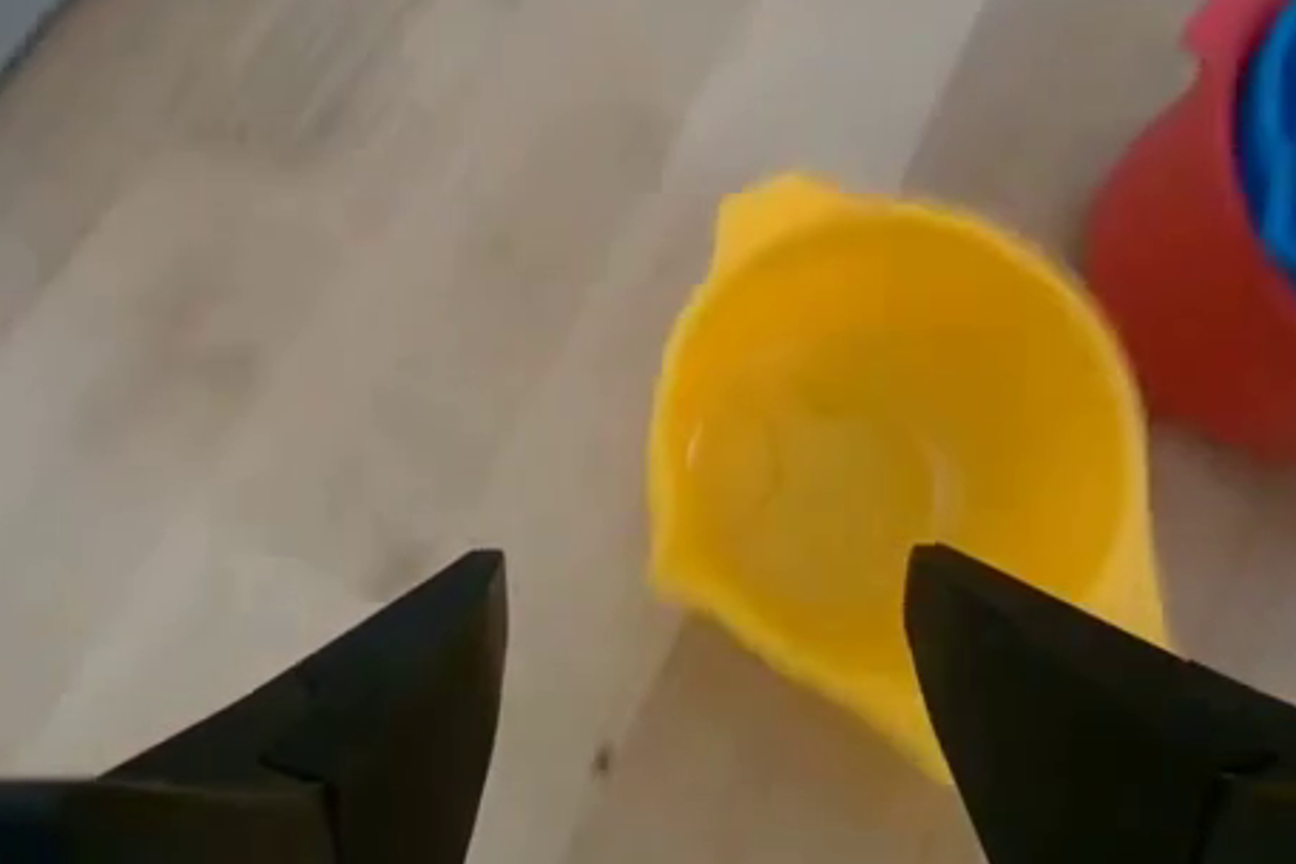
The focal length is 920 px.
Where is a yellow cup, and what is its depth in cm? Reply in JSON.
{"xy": [902, 476], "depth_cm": 18.2}
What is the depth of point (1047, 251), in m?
0.198
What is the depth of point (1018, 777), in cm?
8.1
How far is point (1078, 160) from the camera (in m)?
0.204
